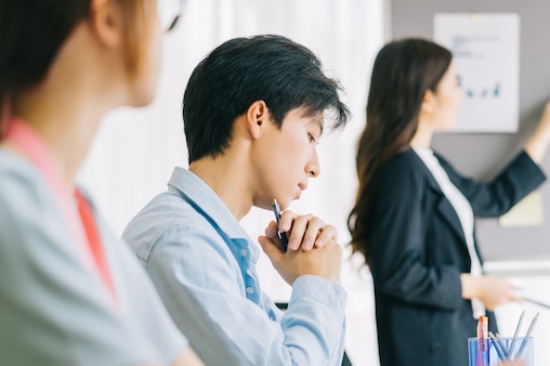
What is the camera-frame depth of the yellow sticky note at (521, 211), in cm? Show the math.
Edge pixels: (498, 219), (543, 219)
Real size across the view ≈ 10.8 cm
Size in the image = 543 - 498 = 45 px
Focal length ≈ 1550 px
Depth = focal length * real size / size in the image = 1550 * 10.8 / 45 = 372.0 cm
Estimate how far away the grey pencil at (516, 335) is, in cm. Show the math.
Edge pixels: (525, 310), (506, 357)
Real size across the view ≈ 8.6 cm
Size in the image = sqrt((525 - 506)^2 + (357 - 310)^2) = 51 px
Depth = focal length * real size / size in the image = 1550 * 8.6 / 51 = 261.4 cm
